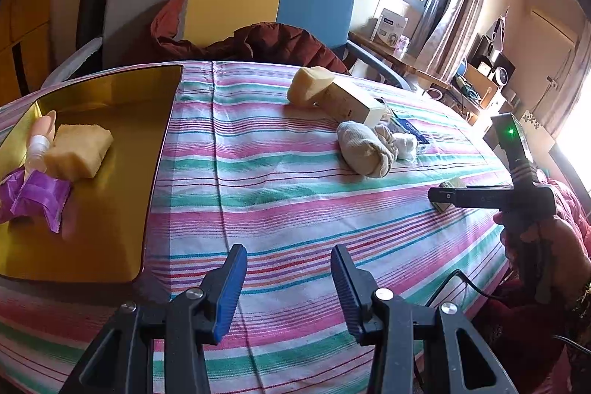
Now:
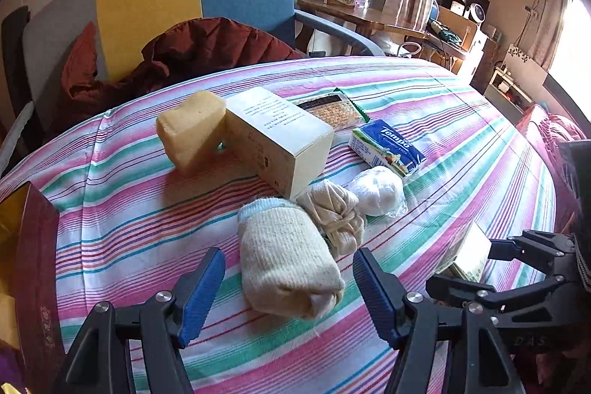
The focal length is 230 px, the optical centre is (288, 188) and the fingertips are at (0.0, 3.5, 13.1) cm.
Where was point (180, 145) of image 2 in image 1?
[312, 86]
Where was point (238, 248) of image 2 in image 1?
[337, 141]
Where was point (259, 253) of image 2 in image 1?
[358, 132]
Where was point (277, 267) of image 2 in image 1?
[368, 138]
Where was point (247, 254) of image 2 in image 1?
[350, 134]
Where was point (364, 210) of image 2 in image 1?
[397, 145]
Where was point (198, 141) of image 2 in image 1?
[318, 90]
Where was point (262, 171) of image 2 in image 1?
[344, 118]
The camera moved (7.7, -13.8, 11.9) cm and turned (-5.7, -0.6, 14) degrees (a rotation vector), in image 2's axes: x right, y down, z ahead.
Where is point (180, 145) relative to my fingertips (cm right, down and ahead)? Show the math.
Match in image 1: (312, 86)
Lens distortion: too large to triangulate
Depth by eye ≈ 15.4 cm
Right of the camera ≈ -8.0 cm
Down from the camera ≈ -3.1 cm
Offset = (right, down, depth) - fingertips = (-8.0, -3.1, 15.4) - (0.0, 3.5, 13.1) = (-8.0, -6.6, 2.3) cm
Would closing now pinch that exact spot? no
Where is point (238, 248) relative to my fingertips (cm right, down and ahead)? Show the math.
Match in image 1: (337, 141)
Lens distortion: small
Without the rotation = (337, 141) rotated by (5.7, 0.6, -14) degrees = (325, 105)
Shift in y = 105 - 248 = -143 px
Pixels from centre = 105 - 188 = -83 px
Depth = (focal length · move down - pixels from centre · move ahead) / shift = (230 · (-13.8) - (-83) · 11.9) / (-143) = (-3174 - (-987.7)) / (-143) = -2186.3 / (-143) = 15.3 cm
Right of the camera ≈ -3.5 cm
Down from the camera ≈ 4.1 cm
Offset = (right, down, depth) - fingertips = (-3.5, 4.1, 15.3) - (0.0, 3.5, 13.1) = (-3.5, 0.6, 2.2) cm
Would closing now pinch that exact spot? no
